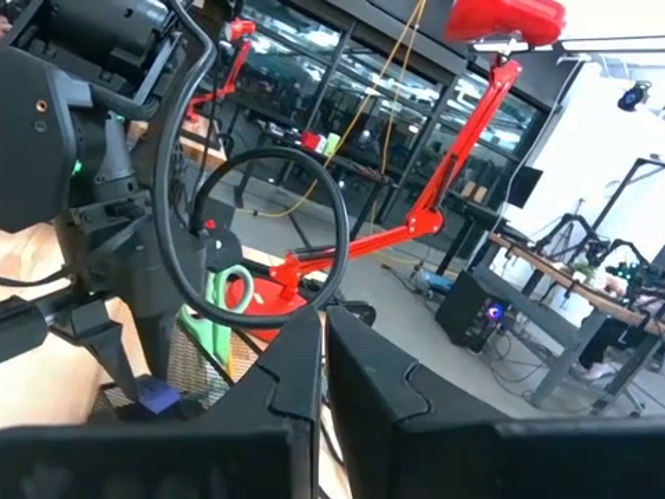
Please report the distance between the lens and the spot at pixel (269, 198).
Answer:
4733 millimetres
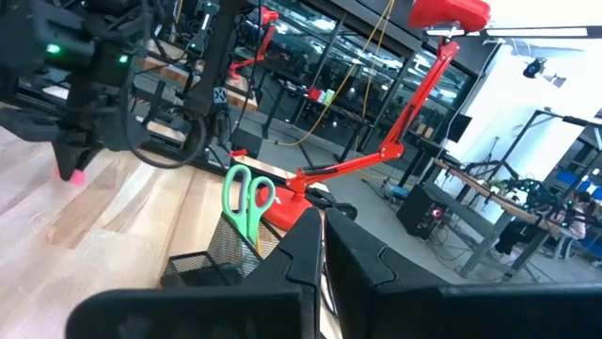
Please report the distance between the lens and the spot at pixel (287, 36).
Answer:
4060 millimetres
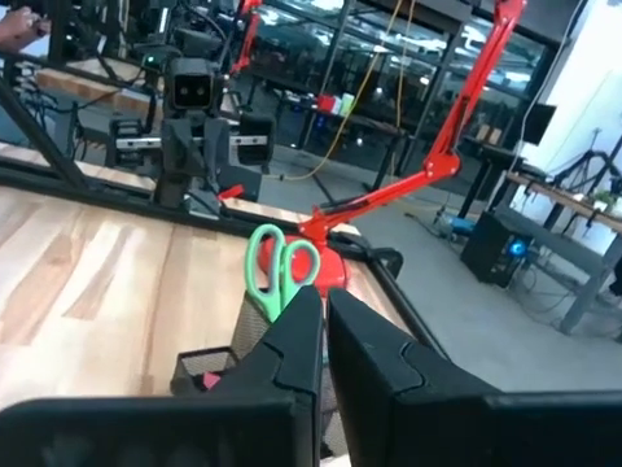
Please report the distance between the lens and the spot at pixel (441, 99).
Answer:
4325 millimetres
